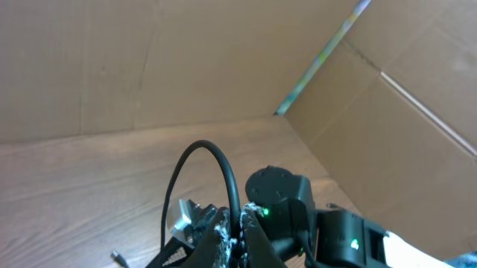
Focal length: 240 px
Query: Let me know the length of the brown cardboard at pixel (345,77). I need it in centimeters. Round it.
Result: 42 centimeters.
